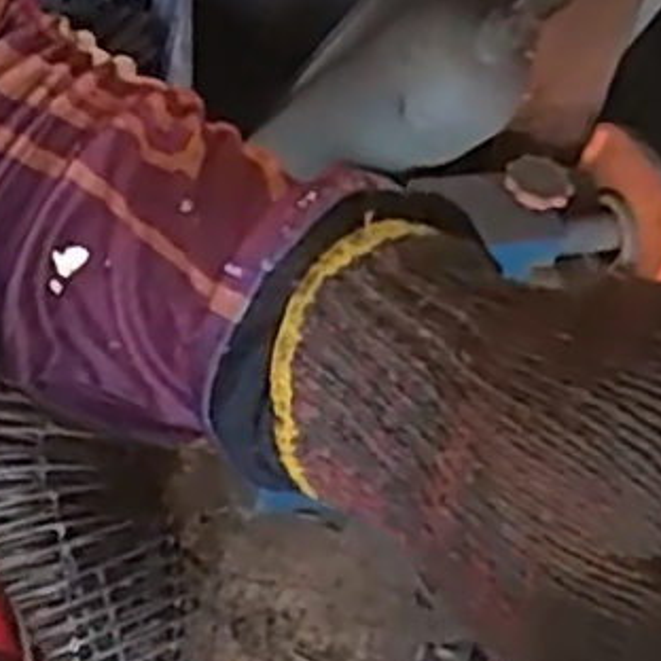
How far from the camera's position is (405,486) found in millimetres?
245

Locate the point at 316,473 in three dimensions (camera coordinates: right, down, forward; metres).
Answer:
(-0.003, 0.030, 0.264)

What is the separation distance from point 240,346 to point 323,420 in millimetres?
27

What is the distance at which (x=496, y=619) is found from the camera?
227 millimetres

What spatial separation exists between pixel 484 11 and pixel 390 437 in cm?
94.3

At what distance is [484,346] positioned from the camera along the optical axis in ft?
0.79

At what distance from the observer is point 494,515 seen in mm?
220

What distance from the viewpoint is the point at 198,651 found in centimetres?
137.7

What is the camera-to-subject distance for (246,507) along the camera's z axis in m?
1.47

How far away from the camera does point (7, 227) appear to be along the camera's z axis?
30.9 cm

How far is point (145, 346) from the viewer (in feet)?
0.97

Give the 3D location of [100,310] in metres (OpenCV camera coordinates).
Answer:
(-0.057, -0.005, 0.300)

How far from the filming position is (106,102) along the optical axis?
1.049 feet

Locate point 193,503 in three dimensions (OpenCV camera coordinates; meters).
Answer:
(-0.165, 0.204, 1.480)
